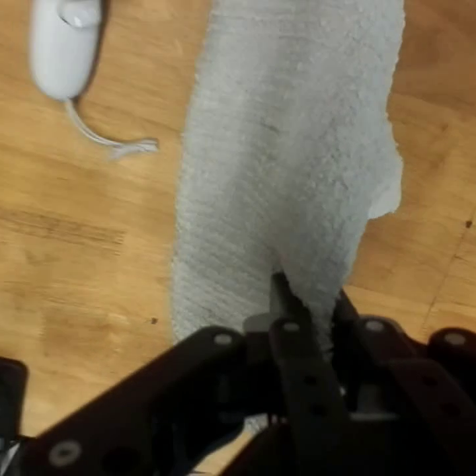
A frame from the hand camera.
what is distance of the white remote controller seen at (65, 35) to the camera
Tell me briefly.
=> 30.8 cm, roughly.
